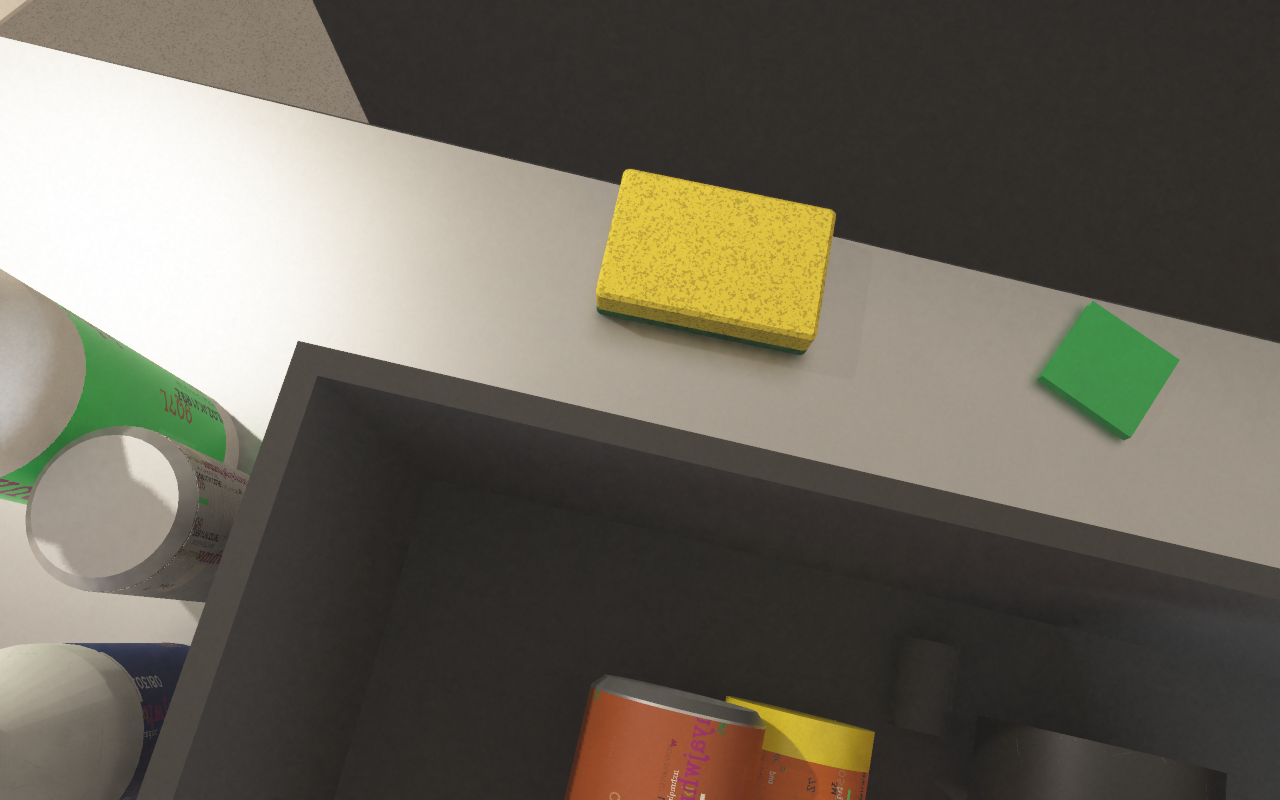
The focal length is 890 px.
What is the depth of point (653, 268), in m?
0.42
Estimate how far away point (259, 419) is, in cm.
42.5
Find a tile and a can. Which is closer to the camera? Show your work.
Tile: at (1108, 370), depth ≈ 43.9 cm
Can: at (133, 515), depth ≈ 27.9 cm
Compare the depths: 27.9 < 43.9
Answer: can
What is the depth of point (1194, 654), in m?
0.40
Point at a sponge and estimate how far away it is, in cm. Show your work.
Location: (716, 262)
Edge pixels: (608, 239), (824, 284)
Size in the image = √((824 − 608)² + (284 − 239)²) = 221 px
Actual size ≈ 10.5 cm
Depth = focal length × actual size ÷ size in the image = 890 × 10.5 ÷ 221 = 42.3 cm
